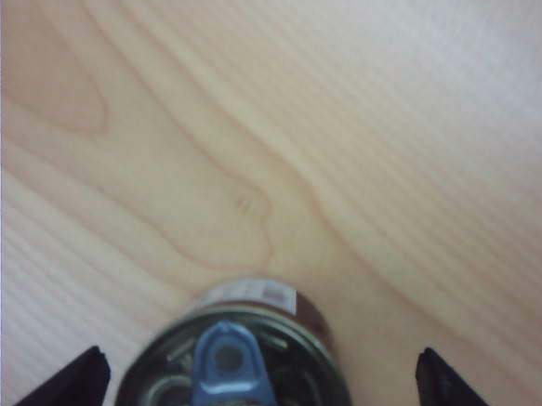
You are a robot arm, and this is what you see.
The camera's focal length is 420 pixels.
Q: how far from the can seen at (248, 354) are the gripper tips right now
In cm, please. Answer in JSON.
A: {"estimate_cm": 0.4}
